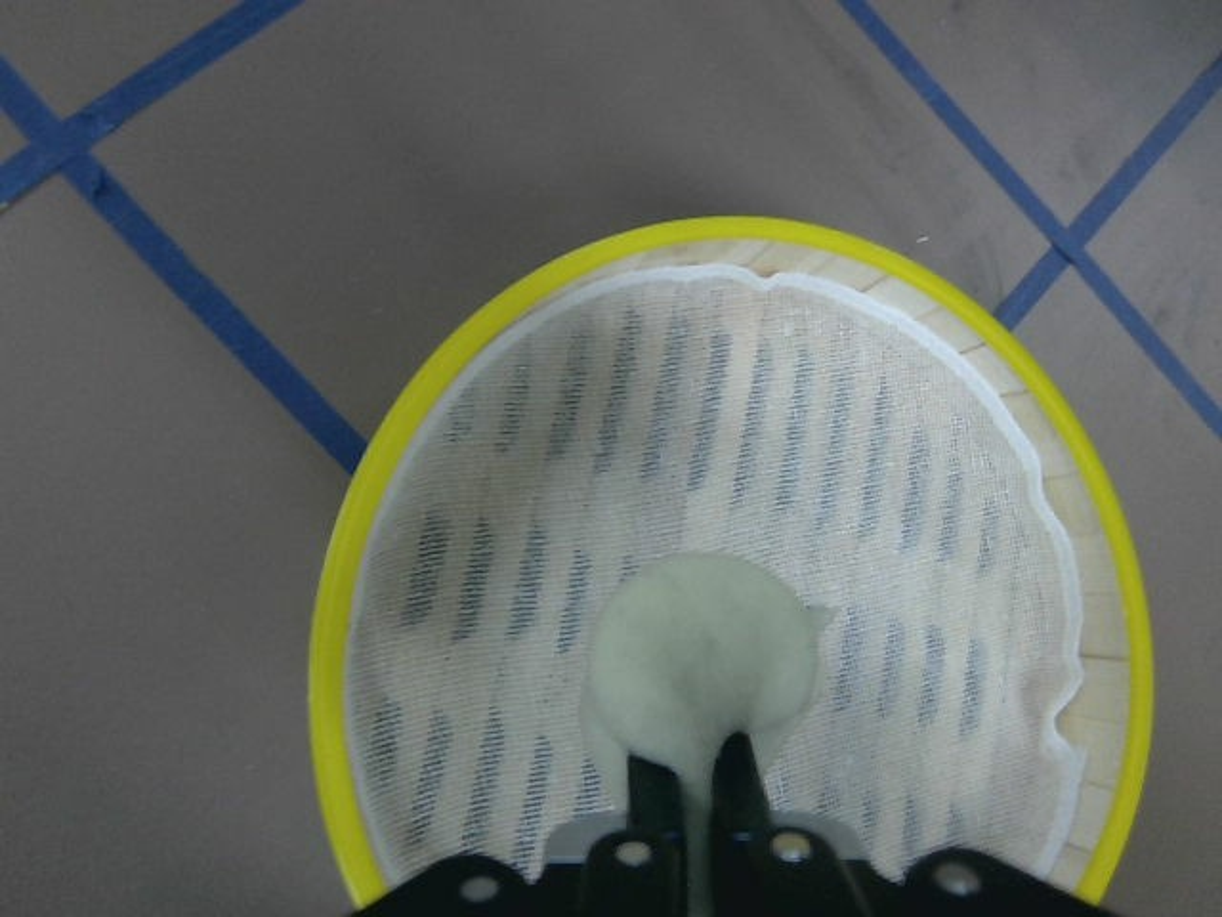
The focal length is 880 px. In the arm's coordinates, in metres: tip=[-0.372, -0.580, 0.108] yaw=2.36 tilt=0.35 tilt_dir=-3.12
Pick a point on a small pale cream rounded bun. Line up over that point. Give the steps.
Small pale cream rounded bun: at (703, 658)
Spot straight below the gripper: (592, 719)
Error right in the picture ≈ 0.000 m
Error up in the picture ≈ 0.021 m
Picture right, in the arm's axes = (cos(yaw), sin(yaw)) = (cos(2.36), sin(2.36)) = (-0.710, 0.704)
Picture up, in the arm's axes = (-sin(yaw), cos(yaw)) = (-0.704, -0.710)
Move = error right × picture right + error up × picture up = 0.000 × (-0.710, 0.704) + 0.021 × (-0.704, -0.710) = (-0.015, -0.015) m
Target = tip + move = (-0.372, -0.580) + (-0.015, -0.015) = (-0.387, -0.595) m
Distance to move = √((-0.015)² + (-0.015)²) = 0.021 m
Lined up already (within 0.02 m)? 0.021 ≥ 0.02, so no
